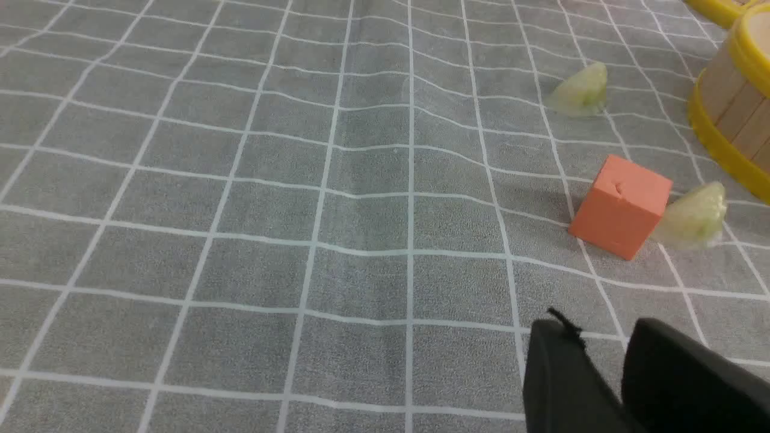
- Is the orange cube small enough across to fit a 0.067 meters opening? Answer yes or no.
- Yes
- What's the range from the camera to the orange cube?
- Around 0.271 meters
